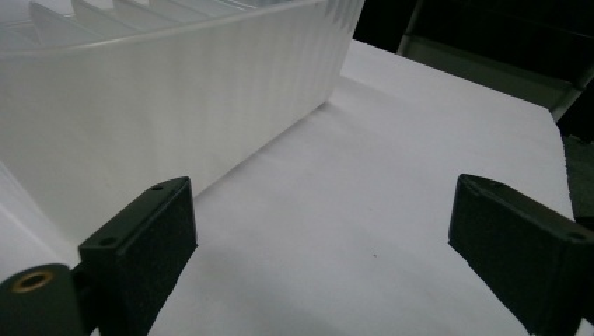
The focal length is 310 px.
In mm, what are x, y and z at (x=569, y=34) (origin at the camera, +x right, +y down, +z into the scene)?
(1076, -526, 1195)

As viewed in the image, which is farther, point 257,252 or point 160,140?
point 257,252

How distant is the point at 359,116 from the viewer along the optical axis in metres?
0.259

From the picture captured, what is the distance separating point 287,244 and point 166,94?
0.089 meters

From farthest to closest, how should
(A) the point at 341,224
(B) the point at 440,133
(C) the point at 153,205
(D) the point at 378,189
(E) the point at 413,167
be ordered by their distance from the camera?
(B) the point at 440,133, (E) the point at 413,167, (D) the point at 378,189, (A) the point at 341,224, (C) the point at 153,205

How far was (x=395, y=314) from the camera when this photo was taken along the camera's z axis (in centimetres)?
13.5

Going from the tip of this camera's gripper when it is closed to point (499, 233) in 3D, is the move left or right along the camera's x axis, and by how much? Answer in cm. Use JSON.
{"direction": "right", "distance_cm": 4.3}

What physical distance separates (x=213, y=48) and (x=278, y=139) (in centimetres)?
10.6

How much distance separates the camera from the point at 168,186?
81 mm

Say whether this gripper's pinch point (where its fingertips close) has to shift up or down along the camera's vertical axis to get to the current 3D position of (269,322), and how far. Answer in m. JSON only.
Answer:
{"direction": "down", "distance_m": 0.056}

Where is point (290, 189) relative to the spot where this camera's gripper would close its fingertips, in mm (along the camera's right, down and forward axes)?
(-12, 7, 69)

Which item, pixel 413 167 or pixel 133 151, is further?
pixel 413 167

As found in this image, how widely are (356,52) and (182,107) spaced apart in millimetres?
311

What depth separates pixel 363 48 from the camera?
1.306 ft

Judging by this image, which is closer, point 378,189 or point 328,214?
point 328,214

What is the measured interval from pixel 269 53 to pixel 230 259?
100mm

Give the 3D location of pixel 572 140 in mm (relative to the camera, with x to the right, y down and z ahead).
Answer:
(1468, -144, 1610)

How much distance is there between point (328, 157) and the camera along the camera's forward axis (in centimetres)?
21.1

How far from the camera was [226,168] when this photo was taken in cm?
17.4

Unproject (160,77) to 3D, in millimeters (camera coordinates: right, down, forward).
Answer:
(-46, -30, 102)

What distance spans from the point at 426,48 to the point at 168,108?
1.608 meters

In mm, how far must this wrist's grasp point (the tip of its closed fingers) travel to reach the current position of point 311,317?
58

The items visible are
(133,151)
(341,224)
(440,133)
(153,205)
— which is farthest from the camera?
(440,133)

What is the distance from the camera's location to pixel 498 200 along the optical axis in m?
0.078

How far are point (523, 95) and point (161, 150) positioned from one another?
1682mm

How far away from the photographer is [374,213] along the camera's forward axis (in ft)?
0.586

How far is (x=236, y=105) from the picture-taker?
0.490 feet
